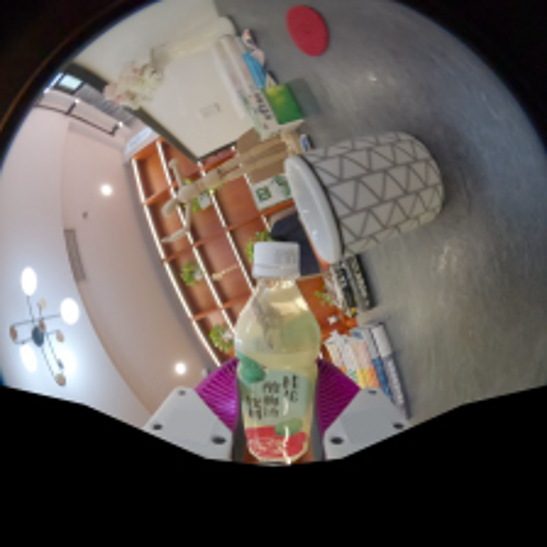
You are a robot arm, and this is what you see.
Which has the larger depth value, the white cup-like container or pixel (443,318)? pixel (443,318)
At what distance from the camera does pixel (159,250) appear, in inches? 92.2in
